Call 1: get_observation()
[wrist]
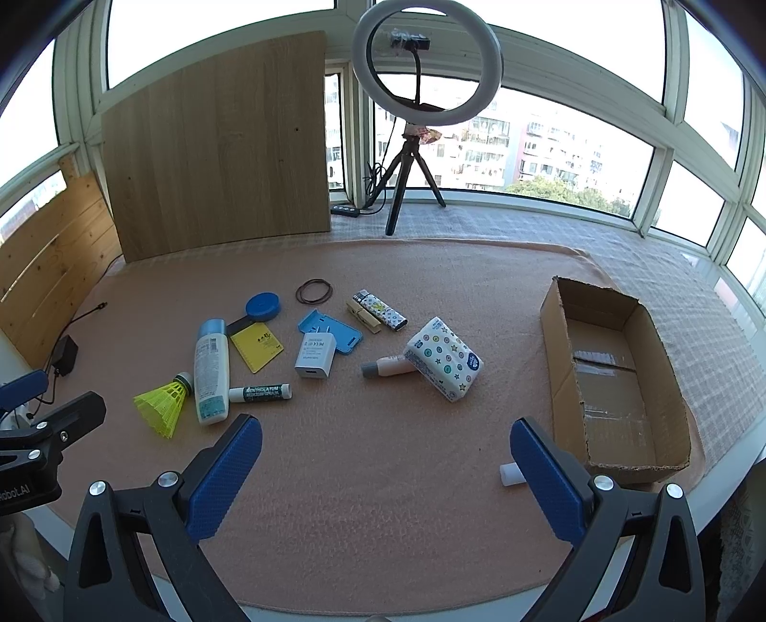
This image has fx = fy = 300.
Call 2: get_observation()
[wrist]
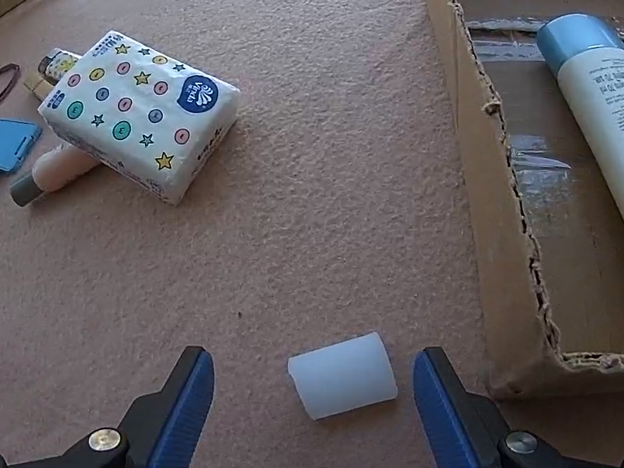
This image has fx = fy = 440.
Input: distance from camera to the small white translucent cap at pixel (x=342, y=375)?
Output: Approximately 126mm
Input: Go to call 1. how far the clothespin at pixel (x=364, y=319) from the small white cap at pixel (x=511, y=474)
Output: Approximately 244mm
